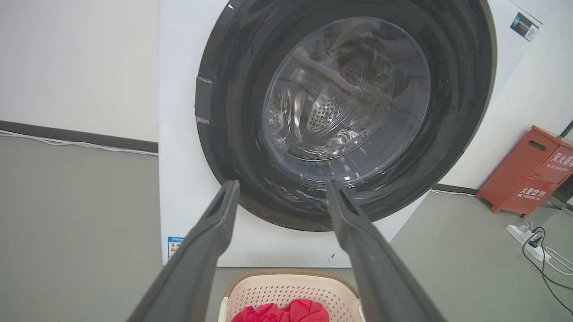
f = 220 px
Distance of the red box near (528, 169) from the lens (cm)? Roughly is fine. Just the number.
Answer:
138
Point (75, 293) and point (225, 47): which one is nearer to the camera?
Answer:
point (225, 47)
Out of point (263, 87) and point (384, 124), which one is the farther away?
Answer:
point (384, 124)
